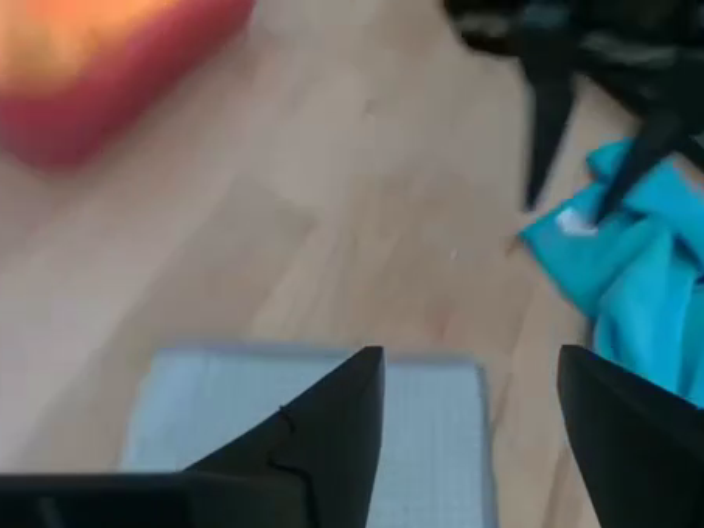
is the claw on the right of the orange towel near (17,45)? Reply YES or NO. YES
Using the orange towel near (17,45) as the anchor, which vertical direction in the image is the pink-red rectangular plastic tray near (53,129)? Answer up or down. down
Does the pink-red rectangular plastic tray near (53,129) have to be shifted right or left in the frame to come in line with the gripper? right
